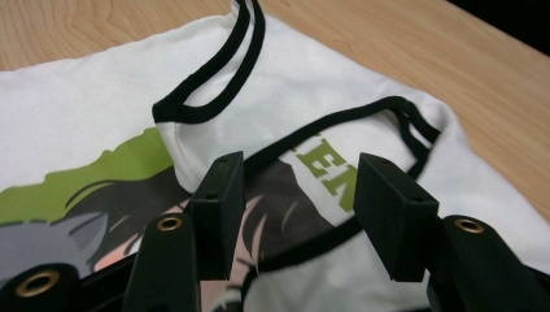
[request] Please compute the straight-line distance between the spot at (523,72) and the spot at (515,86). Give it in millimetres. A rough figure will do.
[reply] 32mm
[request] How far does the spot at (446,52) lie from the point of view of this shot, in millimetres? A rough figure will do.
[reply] 265mm
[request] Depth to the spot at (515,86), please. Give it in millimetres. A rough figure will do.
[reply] 246mm
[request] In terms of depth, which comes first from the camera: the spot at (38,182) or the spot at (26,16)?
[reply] The spot at (38,182)
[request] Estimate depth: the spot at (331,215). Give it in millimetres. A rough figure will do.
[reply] 145mm
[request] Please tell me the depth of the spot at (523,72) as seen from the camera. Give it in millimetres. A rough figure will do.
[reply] 262mm
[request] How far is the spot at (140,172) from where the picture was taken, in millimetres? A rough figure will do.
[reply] 146mm
